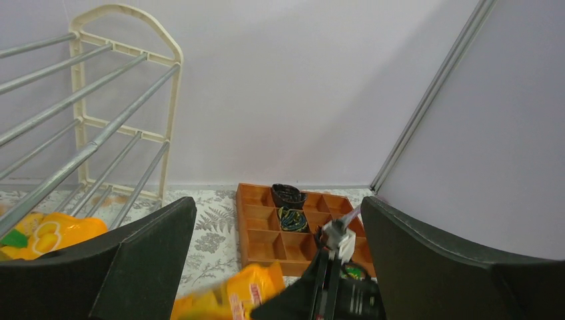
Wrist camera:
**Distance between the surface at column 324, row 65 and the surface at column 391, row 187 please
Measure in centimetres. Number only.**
57.3

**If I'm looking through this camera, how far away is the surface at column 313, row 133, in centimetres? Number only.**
87.0

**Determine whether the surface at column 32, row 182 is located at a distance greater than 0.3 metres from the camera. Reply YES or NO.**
YES.

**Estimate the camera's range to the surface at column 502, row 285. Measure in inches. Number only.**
2.2

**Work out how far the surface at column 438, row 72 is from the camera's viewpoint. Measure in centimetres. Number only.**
91.6

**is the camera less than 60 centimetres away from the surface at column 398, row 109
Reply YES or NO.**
NO.

